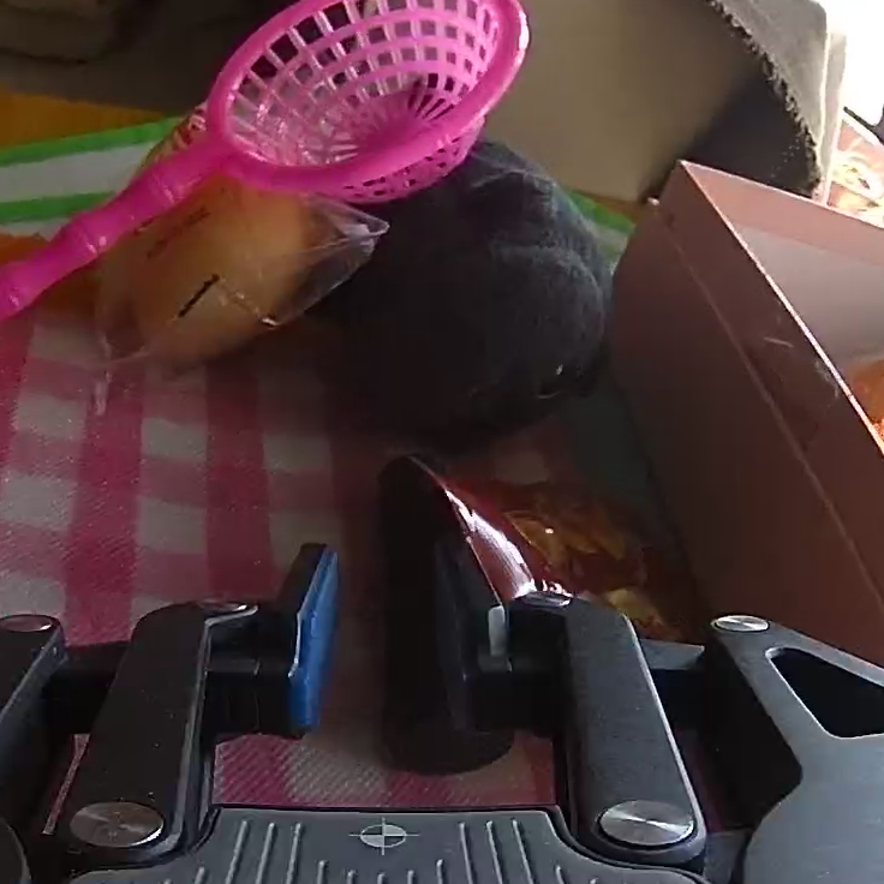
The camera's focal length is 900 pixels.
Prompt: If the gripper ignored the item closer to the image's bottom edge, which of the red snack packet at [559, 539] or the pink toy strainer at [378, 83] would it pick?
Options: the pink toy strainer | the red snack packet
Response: the pink toy strainer

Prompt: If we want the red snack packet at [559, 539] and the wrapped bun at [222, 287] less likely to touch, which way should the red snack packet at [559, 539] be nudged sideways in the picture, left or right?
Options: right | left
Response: right

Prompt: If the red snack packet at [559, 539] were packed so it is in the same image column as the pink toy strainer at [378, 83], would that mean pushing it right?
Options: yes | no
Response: no

